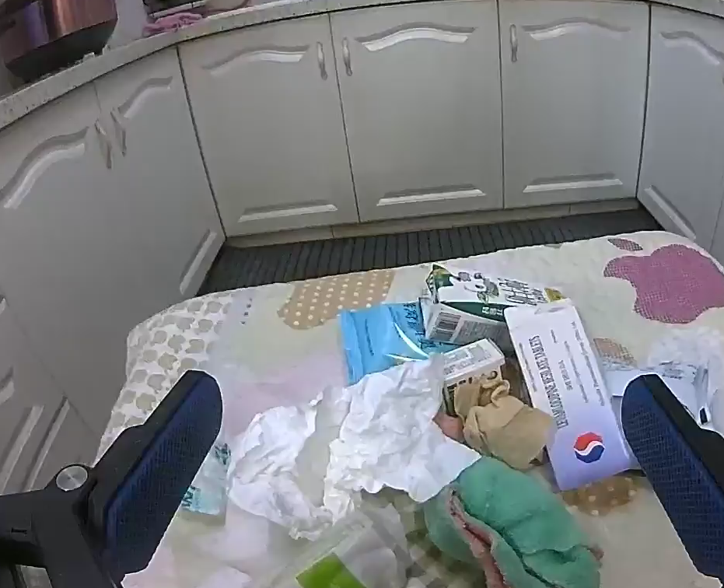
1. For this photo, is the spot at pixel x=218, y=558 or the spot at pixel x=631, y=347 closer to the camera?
the spot at pixel x=218, y=558
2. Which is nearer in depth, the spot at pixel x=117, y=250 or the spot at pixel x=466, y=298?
the spot at pixel x=466, y=298
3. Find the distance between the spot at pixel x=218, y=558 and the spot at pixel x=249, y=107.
1266 mm
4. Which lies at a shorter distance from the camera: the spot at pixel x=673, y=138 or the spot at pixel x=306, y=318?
the spot at pixel x=306, y=318
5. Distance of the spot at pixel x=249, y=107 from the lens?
1291 mm
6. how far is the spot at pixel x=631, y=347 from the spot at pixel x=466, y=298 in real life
151 mm
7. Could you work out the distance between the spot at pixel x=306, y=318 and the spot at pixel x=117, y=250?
694 mm
